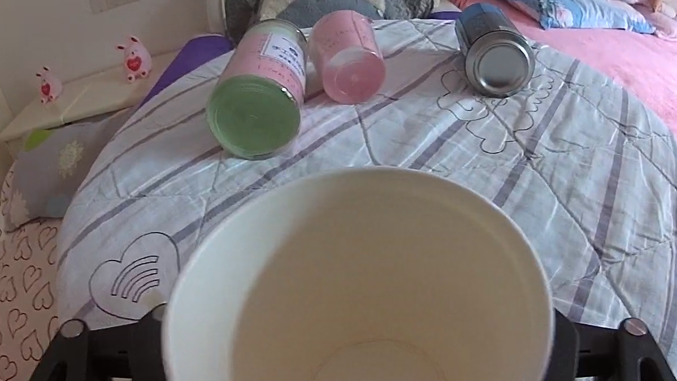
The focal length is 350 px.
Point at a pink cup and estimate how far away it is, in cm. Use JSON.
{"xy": [344, 51], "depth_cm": 26.7}
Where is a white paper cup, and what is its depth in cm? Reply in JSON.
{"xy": [359, 329], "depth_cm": 10.0}
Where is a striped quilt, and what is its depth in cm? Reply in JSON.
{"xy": [611, 202], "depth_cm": 17.5}
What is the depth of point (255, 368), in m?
0.074
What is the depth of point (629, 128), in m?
0.234
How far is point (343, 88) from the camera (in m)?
0.286
